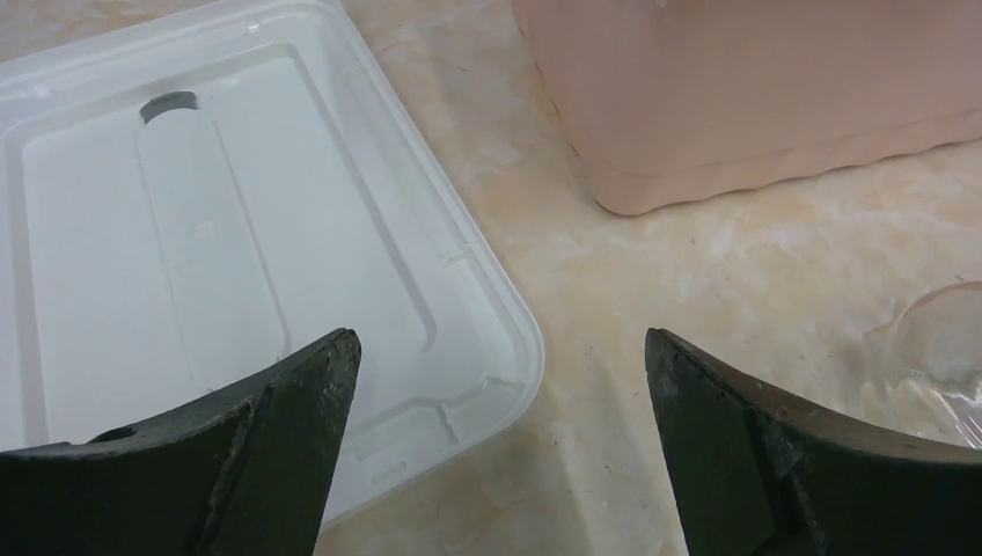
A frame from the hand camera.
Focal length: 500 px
Q: For horizontal alignment with the stationary gripper, must the white tray located at (243, 225) be moved to the left? Reply YES or NO.
A: NO
Q: With the white tray located at (243, 225) as reference, answer right or left: where is the pink bin located at (724, 95) in the image?
A: Right
Q: To reach the white tray located at (243, 225), which vertical direction in the picture must the pink bin located at (724, 95) travel?
A: Down
